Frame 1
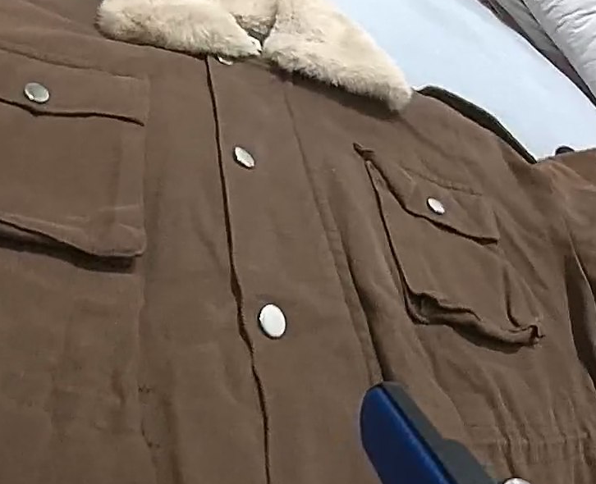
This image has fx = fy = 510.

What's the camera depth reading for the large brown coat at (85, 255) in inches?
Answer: 7.4 inches from the camera.
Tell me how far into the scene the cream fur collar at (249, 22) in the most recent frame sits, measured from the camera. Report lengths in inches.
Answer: The cream fur collar at (249, 22) in the most recent frame sits about 15.4 inches away.
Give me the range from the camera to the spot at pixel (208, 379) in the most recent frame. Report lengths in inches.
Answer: Roughly 7.1 inches from the viewpoint.
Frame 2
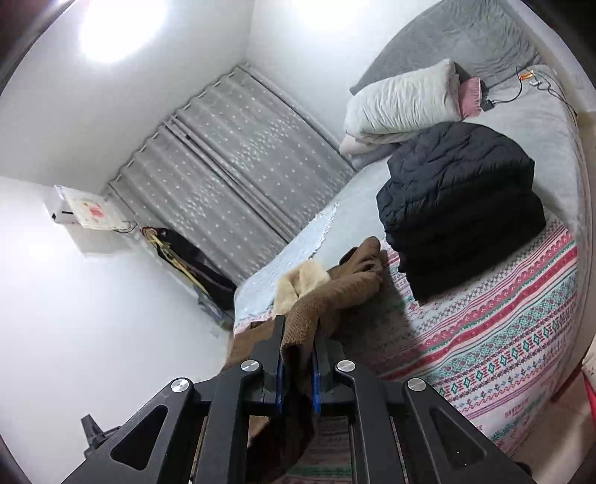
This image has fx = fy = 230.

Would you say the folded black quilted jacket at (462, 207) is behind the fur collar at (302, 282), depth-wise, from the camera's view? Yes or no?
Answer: no
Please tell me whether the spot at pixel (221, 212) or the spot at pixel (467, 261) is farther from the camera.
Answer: Farther: the spot at pixel (221, 212)
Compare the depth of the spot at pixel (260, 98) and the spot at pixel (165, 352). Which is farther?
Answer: The spot at pixel (260, 98) is the farther one.
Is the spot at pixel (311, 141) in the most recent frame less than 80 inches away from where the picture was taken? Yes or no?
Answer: no
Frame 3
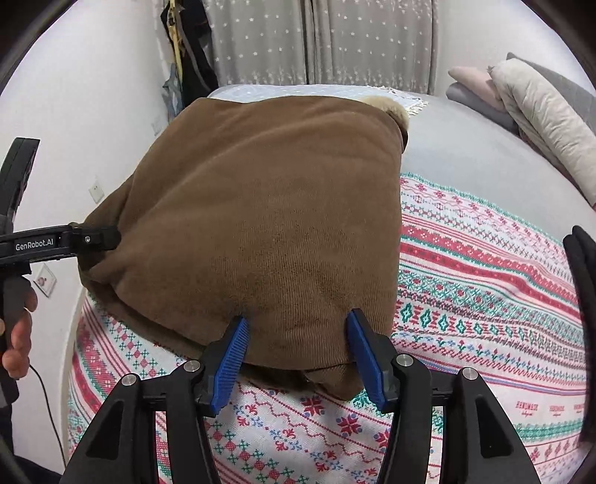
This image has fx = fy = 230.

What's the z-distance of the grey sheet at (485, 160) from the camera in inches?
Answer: Looks like 16.2 inches.
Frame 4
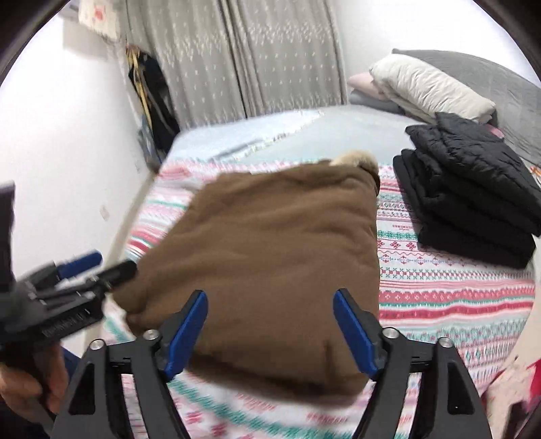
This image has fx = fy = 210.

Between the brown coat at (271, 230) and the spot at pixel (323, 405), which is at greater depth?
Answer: The more distant is the brown coat at (271, 230).
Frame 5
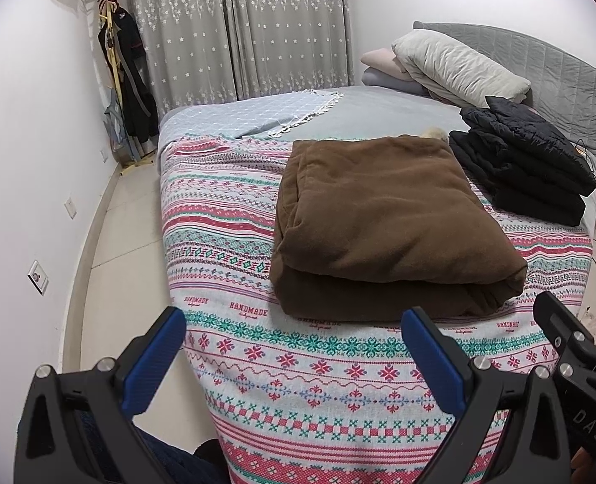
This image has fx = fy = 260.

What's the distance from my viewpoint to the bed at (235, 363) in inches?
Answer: It's roughly 7.1 inches from the lens.
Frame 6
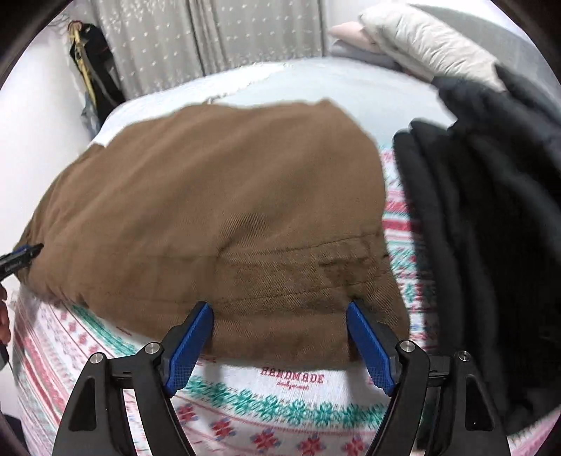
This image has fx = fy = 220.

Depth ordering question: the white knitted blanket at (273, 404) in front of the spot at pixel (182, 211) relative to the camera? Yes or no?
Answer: yes
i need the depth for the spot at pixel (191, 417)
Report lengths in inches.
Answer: The depth is 3.9 inches.
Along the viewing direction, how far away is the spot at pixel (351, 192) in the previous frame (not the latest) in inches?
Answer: I'd say 9.3 inches.
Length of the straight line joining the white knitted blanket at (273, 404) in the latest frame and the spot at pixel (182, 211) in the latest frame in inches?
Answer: Around 5.9 inches, point to point.
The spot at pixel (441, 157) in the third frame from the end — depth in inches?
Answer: Close to 8.5 inches.
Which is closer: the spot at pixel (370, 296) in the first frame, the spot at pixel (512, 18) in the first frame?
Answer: The spot at pixel (370, 296) in the first frame sits closer.
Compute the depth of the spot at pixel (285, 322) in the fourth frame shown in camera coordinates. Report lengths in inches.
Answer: Roughly 6.0 inches from the viewpoint.
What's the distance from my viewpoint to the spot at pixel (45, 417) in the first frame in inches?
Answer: About 5.4 inches.
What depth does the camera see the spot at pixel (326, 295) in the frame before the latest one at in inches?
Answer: Around 7.9 inches.
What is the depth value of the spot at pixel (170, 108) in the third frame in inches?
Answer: I'd estimate 55.0 inches.
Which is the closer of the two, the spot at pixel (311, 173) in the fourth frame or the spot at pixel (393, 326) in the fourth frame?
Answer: The spot at pixel (393, 326) in the fourth frame, by the look of it.
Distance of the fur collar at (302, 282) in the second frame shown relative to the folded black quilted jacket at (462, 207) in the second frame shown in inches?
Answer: Roughly 25.1 inches.
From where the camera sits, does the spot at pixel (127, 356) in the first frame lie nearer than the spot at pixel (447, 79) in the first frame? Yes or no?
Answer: yes
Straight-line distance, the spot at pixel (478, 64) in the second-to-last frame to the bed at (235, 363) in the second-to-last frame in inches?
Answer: 70.3 inches
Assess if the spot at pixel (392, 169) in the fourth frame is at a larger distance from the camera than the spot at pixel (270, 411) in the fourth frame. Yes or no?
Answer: yes
